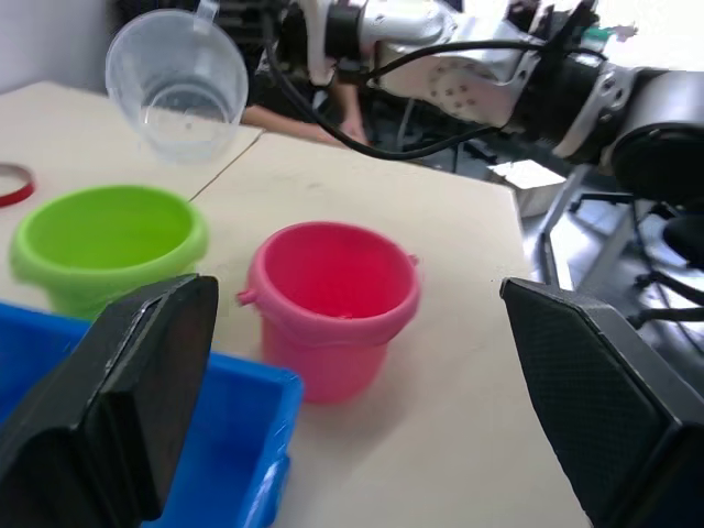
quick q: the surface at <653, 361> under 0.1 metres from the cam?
yes
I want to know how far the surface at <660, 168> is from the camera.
0.258 metres or so.
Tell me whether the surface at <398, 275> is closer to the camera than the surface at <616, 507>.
no
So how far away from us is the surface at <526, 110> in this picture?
I'd say 0.293 metres.
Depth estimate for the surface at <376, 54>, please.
Roughly 0.305 metres.
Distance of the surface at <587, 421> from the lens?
Looks like 0.067 metres.
